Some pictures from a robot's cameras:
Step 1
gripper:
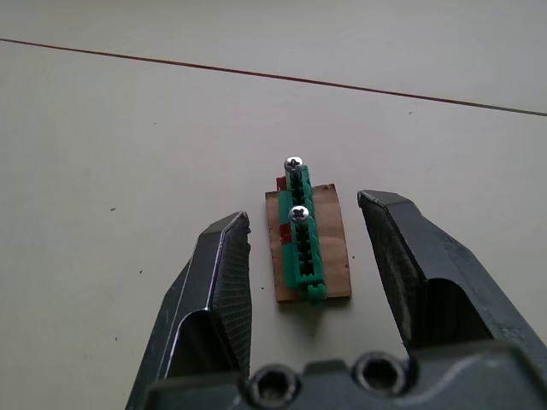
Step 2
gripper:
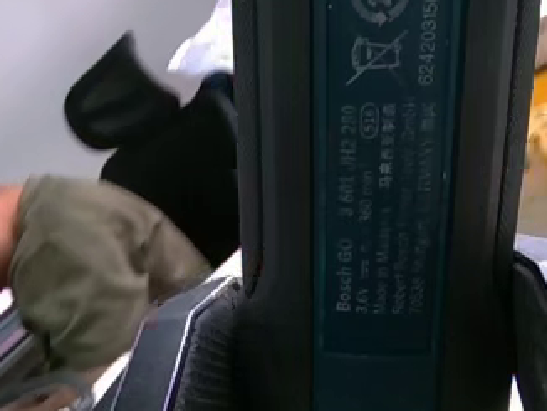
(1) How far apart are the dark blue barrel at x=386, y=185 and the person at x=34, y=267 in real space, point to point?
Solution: ~105.2cm.
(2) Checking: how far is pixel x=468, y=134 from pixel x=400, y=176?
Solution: ~0.8cm.
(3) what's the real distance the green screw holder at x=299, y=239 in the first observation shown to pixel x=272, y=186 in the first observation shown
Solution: ~3.6cm.
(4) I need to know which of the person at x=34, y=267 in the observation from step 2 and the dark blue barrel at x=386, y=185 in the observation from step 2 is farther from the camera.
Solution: The person.
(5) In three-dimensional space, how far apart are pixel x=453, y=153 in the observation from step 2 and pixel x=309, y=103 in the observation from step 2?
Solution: ~1.6cm.
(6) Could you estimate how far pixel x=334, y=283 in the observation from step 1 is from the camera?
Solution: ~11.5cm.
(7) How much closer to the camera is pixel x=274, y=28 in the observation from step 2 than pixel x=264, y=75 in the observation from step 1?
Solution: 10.9cm.
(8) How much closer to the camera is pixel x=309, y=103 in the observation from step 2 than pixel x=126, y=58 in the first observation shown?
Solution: 13.4cm.
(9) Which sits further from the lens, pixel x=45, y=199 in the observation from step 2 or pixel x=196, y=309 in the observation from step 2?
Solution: Pixel x=45, y=199 in the observation from step 2.
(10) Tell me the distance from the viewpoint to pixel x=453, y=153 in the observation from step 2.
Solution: ~6.8cm.
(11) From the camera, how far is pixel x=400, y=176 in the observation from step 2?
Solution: ~6.9cm.
